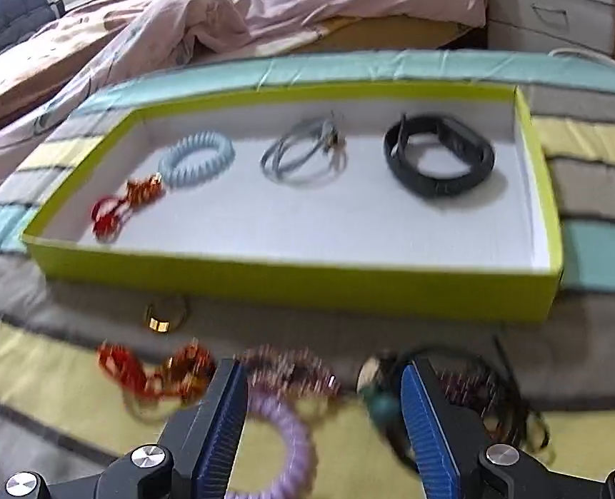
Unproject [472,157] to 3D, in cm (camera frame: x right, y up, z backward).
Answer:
(9.2, 5.2, -23.0)

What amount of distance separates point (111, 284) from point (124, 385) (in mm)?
68

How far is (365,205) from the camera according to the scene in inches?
9.03

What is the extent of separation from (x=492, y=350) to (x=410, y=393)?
6.8cm

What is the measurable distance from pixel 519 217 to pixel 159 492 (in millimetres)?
199

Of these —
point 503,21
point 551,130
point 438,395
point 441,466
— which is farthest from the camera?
point 503,21

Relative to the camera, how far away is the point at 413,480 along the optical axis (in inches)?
5.19

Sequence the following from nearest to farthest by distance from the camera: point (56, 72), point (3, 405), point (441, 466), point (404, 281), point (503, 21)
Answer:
point (441, 466) < point (404, 281) < point (3, 405) < point (56, 72) < point (503, 21)

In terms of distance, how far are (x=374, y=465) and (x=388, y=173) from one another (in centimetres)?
16.0

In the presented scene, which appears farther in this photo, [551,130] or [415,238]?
[551,130]

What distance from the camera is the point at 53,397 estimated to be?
0.594ft

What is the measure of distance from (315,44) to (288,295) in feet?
2.63

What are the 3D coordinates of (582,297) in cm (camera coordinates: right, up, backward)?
(11.9, -2.0, -16.3)

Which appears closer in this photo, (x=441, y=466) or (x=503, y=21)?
(x=441, y=466)

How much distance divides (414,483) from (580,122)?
25.6 centimetres

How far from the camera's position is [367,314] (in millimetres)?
183

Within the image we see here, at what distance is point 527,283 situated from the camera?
0.474 feet

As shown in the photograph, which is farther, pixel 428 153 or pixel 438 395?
pixel 428 153

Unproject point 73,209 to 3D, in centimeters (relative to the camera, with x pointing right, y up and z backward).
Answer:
(-15.8, 2.8, -26.6)

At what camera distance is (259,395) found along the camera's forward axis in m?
0.16

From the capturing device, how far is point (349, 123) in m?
0.28

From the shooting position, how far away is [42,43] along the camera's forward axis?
1.28 meters

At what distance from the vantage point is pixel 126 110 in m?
0.40
